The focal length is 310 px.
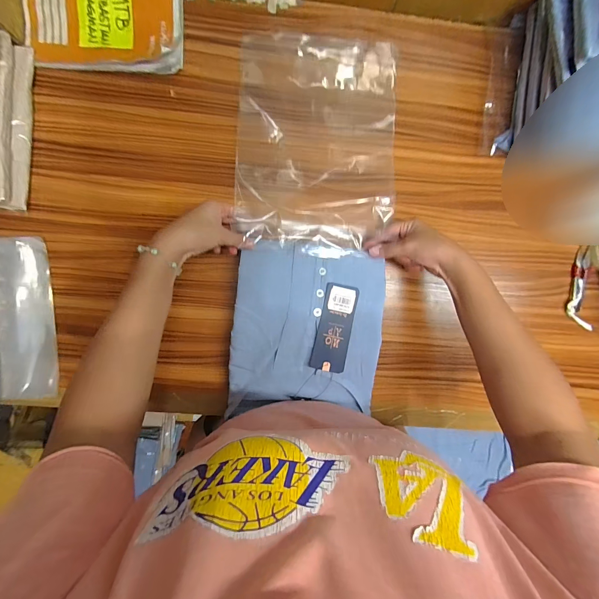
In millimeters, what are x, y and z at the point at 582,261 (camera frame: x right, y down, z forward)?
(446, -60, 489)

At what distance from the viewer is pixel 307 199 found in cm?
44.3

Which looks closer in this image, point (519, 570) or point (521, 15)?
point (519, 570)

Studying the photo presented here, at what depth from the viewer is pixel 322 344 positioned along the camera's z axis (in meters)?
0.43

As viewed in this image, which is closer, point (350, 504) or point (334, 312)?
point (350, 504)

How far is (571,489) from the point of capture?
238mm

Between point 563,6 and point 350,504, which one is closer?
point 350,504

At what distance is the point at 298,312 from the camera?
0.42m

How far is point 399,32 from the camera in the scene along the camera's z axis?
1.476ft

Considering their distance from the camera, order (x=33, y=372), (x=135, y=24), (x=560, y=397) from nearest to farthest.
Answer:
1. (x=560, y=397)
2. (x=135, y=24)
3. (x=33, y=372)

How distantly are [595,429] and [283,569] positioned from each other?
0.61 metres

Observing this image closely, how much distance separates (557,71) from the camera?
0.38m

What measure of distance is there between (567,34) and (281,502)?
0.58 metres

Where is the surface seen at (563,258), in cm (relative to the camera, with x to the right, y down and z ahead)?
(41.5, -6.4, 48.7)

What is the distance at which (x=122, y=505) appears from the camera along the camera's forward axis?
0.22m

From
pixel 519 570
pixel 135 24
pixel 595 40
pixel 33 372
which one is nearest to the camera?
pixel 519 570

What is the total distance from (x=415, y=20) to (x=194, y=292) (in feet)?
1.67

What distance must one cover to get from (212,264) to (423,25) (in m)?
0.46

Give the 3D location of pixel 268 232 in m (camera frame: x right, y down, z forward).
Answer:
(-0.043, -0.091, 0.422)

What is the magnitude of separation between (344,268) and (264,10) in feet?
1.26

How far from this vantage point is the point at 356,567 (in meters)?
0.17

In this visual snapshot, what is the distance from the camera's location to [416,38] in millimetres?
450

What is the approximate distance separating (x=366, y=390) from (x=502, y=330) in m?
0.19
